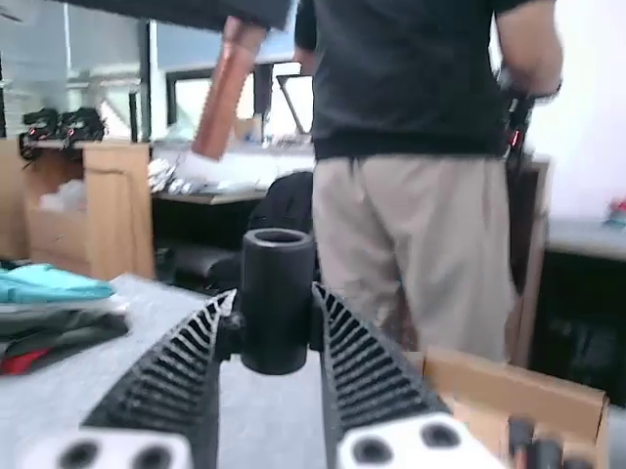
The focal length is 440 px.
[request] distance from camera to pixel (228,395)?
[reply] around 39.0 cm
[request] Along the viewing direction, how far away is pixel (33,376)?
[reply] around 42.0 cm
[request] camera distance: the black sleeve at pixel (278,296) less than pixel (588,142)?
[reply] yep
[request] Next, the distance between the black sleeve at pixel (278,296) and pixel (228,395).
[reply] around 30.8 cm
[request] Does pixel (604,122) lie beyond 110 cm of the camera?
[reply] yep
